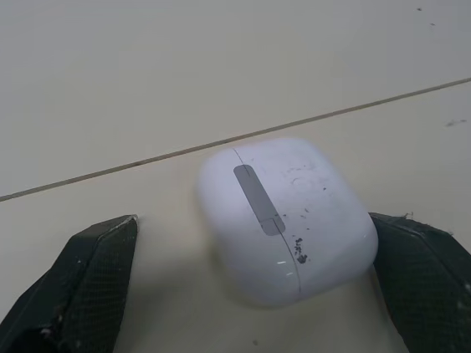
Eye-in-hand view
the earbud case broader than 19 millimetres Yes.
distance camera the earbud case Maybe 85 millimetres.
